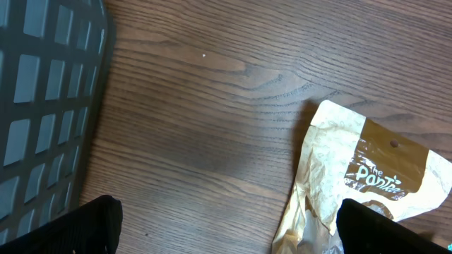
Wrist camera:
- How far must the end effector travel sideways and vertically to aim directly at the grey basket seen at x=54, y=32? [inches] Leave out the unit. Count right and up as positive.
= -4.0, 2.5
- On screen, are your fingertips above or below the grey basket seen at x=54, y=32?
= below
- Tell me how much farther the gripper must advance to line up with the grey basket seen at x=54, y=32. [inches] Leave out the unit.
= 2.9
